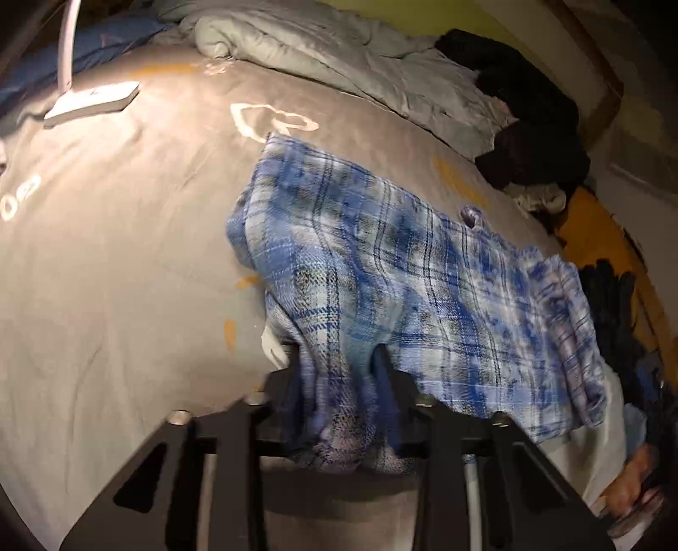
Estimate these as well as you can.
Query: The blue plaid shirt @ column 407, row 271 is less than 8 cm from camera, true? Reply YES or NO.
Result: NO
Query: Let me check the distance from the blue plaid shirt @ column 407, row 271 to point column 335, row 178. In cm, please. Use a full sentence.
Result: distance from the blue plaid shirt @ column 407, row 271 to point column 335, row 178 is roughly 7.4 cm
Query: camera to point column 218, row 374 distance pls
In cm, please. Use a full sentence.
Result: Point column 218, row 374 lies at roughly 11.3 cm from the camera.
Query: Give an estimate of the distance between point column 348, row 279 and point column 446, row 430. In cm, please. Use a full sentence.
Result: The estimated distance from point column 446, row 430 to point column 348, row 279 is 7.5 cm.
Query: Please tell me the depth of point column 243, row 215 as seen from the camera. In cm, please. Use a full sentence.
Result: In camera coordinates, point column 243, row 215 has a depth of 12.6 cm.
